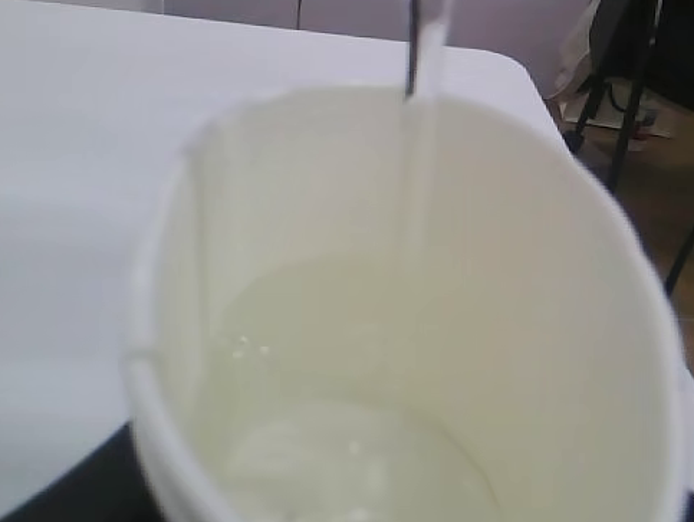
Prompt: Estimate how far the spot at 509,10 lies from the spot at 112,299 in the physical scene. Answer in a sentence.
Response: Measured in 3D, the distance from the spot at 112,299 to the spot at 509,10 is 1721 millimetres.

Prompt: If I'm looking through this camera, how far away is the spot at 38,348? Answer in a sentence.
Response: The camera is separated from the spot at 38,348 by 221 millimetres.

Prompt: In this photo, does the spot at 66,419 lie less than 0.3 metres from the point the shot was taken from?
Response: Yes.

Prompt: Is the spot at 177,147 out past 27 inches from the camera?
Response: No.

